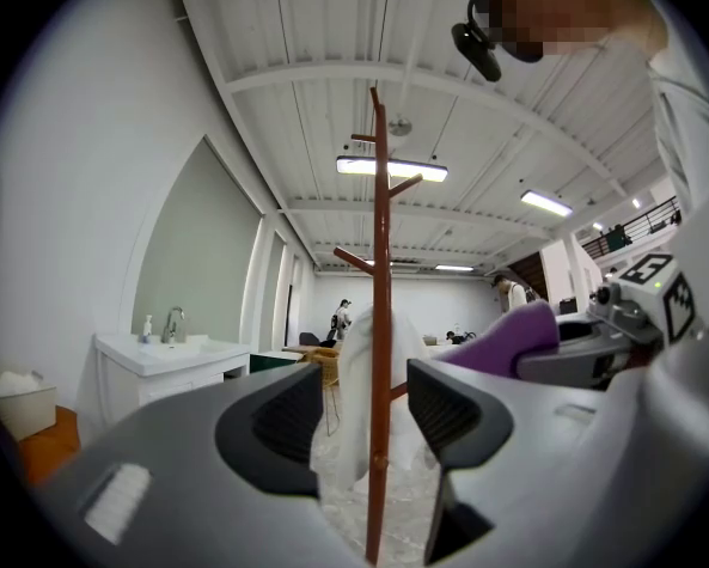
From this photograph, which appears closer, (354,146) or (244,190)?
(354,146)

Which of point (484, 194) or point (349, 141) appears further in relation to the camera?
point (484, 194)

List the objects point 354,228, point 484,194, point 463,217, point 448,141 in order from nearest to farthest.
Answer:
point 448,141
point 484,194
point 463,217
point 354,228

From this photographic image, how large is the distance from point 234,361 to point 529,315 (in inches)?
58.85

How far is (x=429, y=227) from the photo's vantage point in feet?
10.348

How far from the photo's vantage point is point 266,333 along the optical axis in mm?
2781

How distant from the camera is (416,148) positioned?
5.218ft

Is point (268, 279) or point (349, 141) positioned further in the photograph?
point (268, 279)

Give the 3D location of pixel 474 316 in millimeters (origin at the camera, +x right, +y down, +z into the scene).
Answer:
(3214, 905, 4263)

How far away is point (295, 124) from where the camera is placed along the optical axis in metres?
1.389

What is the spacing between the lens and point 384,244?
12.64 inches

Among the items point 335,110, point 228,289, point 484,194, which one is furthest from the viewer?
point 484,194

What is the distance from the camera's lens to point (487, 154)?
1457mm

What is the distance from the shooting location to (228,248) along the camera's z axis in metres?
1.802

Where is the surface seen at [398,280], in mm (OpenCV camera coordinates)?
(1149, -90, 4581)

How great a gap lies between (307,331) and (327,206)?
3.052 meters

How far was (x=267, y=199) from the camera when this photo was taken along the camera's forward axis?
2.325 meters

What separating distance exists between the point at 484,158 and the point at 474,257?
301.9 centimetres

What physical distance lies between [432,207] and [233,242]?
2838 millimetres

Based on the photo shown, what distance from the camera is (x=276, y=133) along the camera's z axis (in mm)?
1467

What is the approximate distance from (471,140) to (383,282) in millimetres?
2170

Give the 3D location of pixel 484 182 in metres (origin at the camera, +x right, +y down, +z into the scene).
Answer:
(1.738, -1.362, 1.862)

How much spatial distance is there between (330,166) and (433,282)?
12.351ft
